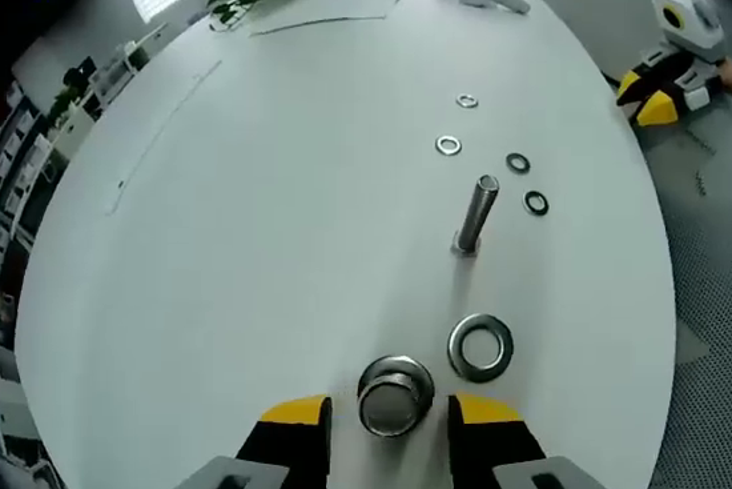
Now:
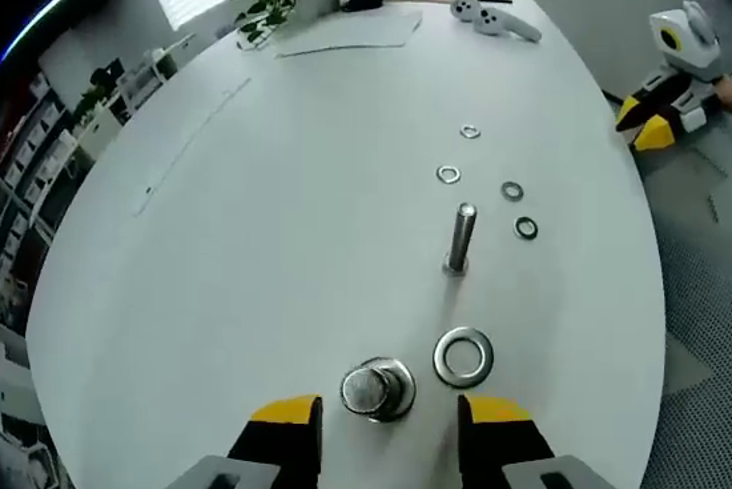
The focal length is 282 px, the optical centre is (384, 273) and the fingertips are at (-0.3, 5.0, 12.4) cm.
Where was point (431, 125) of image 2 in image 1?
[423, 97]
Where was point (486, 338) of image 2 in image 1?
[505, 326]
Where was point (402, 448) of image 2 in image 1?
[419, 448]
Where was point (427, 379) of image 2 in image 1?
[443, 372]
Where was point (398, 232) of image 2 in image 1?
[398, 210]
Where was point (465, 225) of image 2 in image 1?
[484, 201]
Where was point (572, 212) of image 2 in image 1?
[580, 186]
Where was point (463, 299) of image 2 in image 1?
[475, 282]
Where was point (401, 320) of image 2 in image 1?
[409, 308]
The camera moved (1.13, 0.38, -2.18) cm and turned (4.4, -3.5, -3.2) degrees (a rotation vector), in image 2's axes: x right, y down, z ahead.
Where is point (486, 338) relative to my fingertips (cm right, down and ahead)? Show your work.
Match in image 1: (505, 326)
Lens distortion: small
Corrected for the turn = (505, 326) rotated by (-4.4, 3.5, 3.2) degrees = (525, 358)
Disparity in x = 525 - 486 = 39 px
Pixels from centre = 525 - 384 = 141 px
Depth = (focal length * move right - pixels from centre * move ahead) / disparity = (282 * 1.13 - 141 * (-2.18)) / 39 = (318.66 - (-307.38)) / 39 = 626.04 / 39 = 16.1 cm
Right of the camera ≈ 6.2 cm
Down from the camera ≈ 4.0 cm
From the fingertips = (right, down, depth) - fingertips = (6.2, 4.0, 16.1) - (-0.3, 5.0, 12.4) = (6.5, -1.0, 3.7) cm
Between the fingers? no
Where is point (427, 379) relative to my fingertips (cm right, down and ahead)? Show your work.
Match in image 1: (443, 372)
Lens distortion: small
Corrected for the turn = (443, 372) rotated by (-4.4, 3.5, 3.2) degrees = (457, 403)
Disparity in x = 457 - 427 = 30 px
Pixels from centre = 457 - 384 = 73 px
Depth = (focal length * move right - pixels from centre * move ahead) / disparity = (282 * 1.13 - 73 * (-2.18)) / 30 = (318.66 - (-159.14)) / 30 = 477.8 / 30 = 15.9 cm
Right of the camera ≈ 2.6 cm
Down from the camera ≈ 6.3 cm
From the fingertips = (right, down, depth) - fingertips = (2.6, 6.3, 15.9) - (-0.3, 5.0, 12.4) = (2.9, 1.3, 3.5) cm
Between the fingers? no
